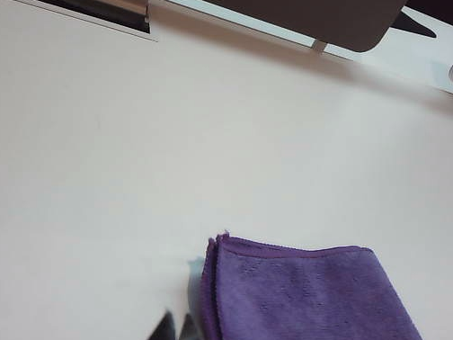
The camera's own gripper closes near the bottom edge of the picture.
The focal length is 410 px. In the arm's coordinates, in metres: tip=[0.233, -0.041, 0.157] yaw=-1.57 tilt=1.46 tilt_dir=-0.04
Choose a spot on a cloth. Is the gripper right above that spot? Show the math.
Cloth: at (290, 313)
Where the gripper would land: below the image
Offset right in the image ≈ 0.102 m
Offset up in the image ≈ 0.108 m
Image right, in the arm's axes = (cos(yaw), sin(yaw)) = (cos(-1.57), sin(-1.57)) = (0.001, -1.000)
Image up, in the arm's axes = (-sin(yaw), cos(yaw)) = (1.000, 0.001)
Move = offset right × image right + offset up × image up = 0.102 × (0.001, -1.000) + 0.108 × (1.000, 0.001) = (0.108, -0.102) m
New position = tip + move = (0.233, -0.041) + (0.108, -0.102) = (0.341, -0.143) m
Length of the move = √(0.108² + (-0.102)²) = 0.149 m
Lined up (within 0.02 m)? 0.149 ≥ 0.02, so no
